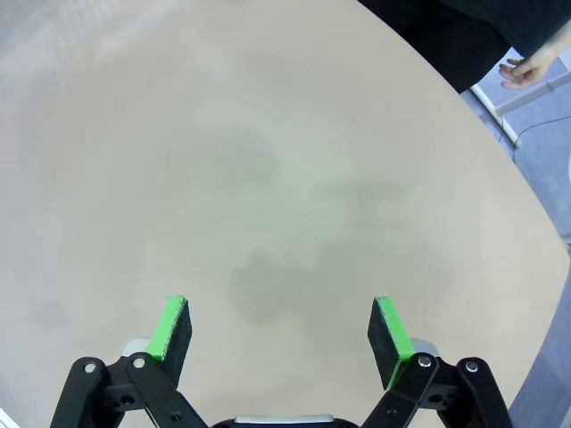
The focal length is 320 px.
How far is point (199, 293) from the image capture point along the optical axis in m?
0.25

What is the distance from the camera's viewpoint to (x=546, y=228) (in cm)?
35.6

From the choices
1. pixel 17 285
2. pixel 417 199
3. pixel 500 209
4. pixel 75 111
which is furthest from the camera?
pixel 500 209

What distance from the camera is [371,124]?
301mm

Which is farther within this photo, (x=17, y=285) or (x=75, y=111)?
(x=75, y=111)

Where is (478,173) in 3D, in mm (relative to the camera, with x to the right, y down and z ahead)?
(225, -55, 329)

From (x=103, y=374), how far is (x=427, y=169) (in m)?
0.32

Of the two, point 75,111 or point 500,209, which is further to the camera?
point 500,209

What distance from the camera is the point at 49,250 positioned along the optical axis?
22.1 centimetres

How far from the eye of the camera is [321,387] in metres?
0.26

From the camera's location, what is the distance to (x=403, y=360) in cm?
9.6

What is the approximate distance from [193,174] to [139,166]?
0.05 metres

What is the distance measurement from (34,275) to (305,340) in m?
0.24

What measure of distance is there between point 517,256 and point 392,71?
0.895ft

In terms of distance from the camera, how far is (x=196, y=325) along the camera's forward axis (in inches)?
9.62

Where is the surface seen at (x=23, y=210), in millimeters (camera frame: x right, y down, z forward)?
(-232, -8, 218)

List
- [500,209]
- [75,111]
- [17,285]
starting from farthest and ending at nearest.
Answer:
[500,209] > [75,111] > [17,285]

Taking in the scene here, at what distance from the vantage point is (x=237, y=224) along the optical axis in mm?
261

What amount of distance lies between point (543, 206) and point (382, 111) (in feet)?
6.10

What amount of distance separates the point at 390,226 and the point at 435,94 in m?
0.17

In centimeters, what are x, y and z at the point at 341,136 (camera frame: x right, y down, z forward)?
(5.1, -7.8, 29.2)

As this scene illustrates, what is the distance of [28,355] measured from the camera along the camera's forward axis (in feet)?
0.67
